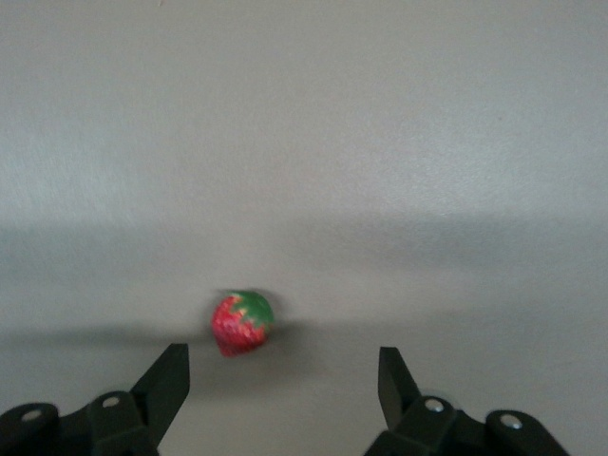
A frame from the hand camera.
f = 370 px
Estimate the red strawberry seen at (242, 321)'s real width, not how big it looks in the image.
Probably around 3.2 centimetres.
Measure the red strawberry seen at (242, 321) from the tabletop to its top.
It's 1.6 centimetres tall.
